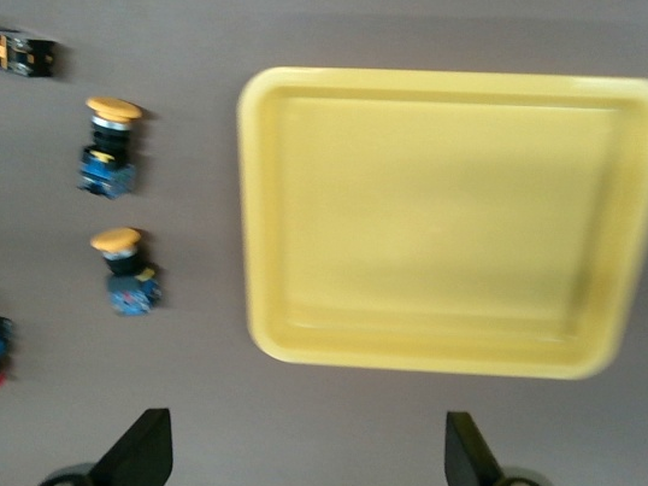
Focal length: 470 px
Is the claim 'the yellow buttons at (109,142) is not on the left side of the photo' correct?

no

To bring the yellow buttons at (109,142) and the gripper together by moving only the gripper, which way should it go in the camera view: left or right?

left

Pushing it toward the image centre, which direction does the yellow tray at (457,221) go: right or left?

left

